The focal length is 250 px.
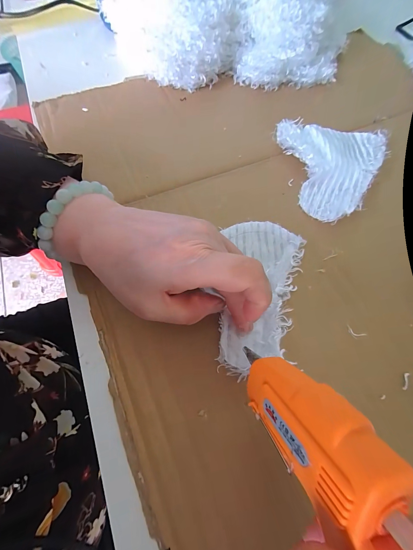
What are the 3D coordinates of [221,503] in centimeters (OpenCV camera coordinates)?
(0.9, 14.5, 15.7)

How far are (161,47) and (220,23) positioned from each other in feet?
0.25

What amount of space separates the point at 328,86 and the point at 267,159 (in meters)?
0.17

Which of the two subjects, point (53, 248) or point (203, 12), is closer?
point (53, 248)

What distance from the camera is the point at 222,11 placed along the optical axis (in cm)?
28.7

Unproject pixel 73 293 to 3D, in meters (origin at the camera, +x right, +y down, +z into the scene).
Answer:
(-0.111, 0.015, 0.206)

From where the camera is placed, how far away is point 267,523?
152 millimetres

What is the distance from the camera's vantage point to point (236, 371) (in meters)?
0.18

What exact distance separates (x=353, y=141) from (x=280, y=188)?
0.11 metres

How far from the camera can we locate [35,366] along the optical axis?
0.25 metres

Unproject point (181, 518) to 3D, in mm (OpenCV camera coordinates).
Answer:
(-16, 152, 154)

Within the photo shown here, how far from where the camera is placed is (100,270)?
160 millimetres

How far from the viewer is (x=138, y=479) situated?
6.39 inches

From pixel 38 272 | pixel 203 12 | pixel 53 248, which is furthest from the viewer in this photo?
pixel 38 272

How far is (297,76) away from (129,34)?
23.7cm

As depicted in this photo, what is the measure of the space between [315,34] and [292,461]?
44.1 cm

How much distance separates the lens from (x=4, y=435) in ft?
0.52

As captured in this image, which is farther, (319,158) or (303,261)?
(319,158)

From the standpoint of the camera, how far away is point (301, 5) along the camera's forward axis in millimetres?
286

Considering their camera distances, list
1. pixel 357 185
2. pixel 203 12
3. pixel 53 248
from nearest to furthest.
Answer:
pixel 53 248, pixel 357 185, pixel 203 12

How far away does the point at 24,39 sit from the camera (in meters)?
0.38

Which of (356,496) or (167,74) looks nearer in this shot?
(356,496)

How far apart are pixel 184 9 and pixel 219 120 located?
0.12 metres
